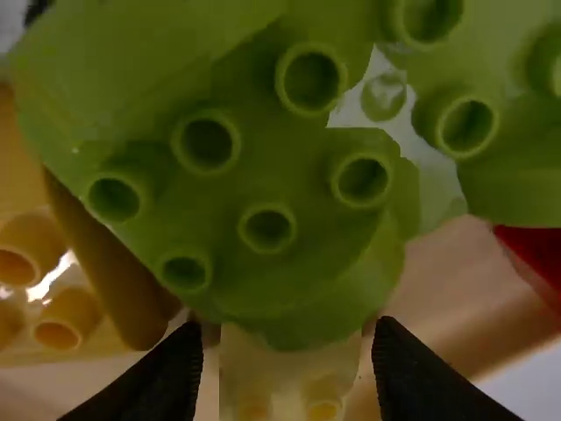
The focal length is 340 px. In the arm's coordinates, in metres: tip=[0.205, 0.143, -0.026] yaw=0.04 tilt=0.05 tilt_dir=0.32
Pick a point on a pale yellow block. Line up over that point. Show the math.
Pale yellow block: at (289, 367)
Spot straight below the gripper: (289, 338)
Offset right in the picture ~ 0.000 m
Offset up in the picture ~ 0.000 m
Picture right, in the arm's axes = (cos(yaw), sin(yaw)) = (cos(0.04), sin(0.04)) = (0.999, 0.040)
Picture up, in the arm's axes = (-sin(yaw), cos(yaw)) = (-0.040, 0.999)
Move = offset right * picture right + offset up * picture up = 0.000 * (0.999, 0.040) + 0.000 * (-0.040, 0.999) = (0.000, 0.000) m
Goal = tip + move = (0.205, 0.143) + (0.000, 0.000) = (0.205, 0.143) m
Distance to move = sqrt(0.000**2 + 0.000**2) = 0.000 m
Already lined up (within 0.02 m)? 0.000 < 0.02, so yes
